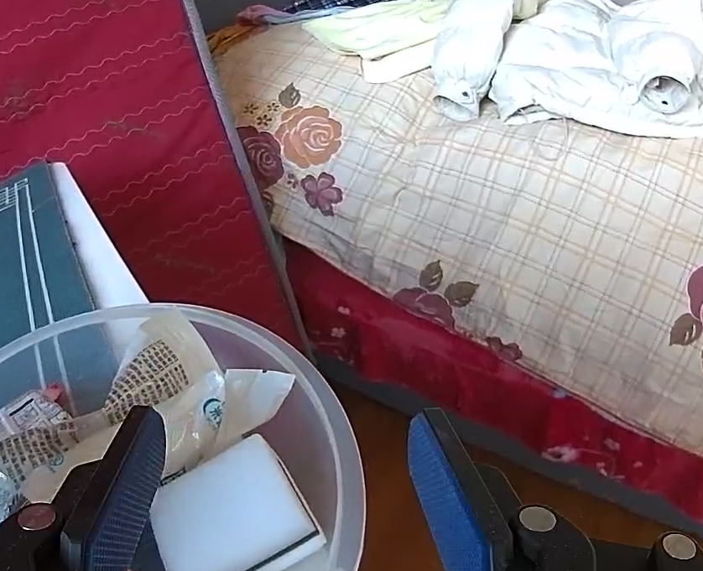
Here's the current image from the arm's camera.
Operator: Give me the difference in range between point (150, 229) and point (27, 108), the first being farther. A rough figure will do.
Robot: 15 centimeters.
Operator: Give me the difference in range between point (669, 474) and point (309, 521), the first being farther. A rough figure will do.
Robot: 51 centimeters.
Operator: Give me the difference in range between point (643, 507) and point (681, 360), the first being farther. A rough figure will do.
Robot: 11 centimeters.
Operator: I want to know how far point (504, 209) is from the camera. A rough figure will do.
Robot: That's 80 centimeters.
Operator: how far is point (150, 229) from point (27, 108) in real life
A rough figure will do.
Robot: It's about 28 centimeters.
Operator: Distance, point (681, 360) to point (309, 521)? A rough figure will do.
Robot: I'd say 69 centimeters.
